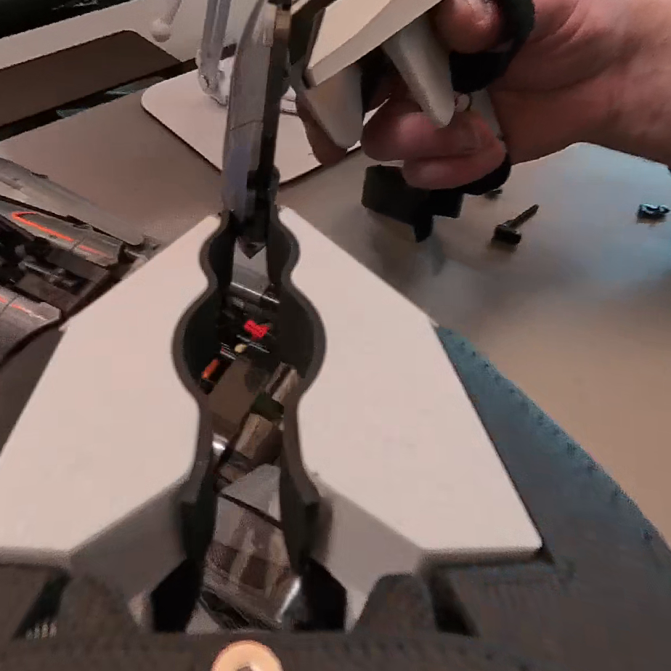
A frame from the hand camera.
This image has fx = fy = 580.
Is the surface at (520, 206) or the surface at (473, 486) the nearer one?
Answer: The surface at (473, 486)
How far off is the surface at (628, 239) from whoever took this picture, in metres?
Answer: 0.358 m
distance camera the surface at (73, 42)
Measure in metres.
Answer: 0.489 m
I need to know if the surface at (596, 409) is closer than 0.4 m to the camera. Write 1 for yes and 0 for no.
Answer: 1
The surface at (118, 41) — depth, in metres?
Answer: 0.495 m
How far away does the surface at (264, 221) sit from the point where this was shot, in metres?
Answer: 0.133 m
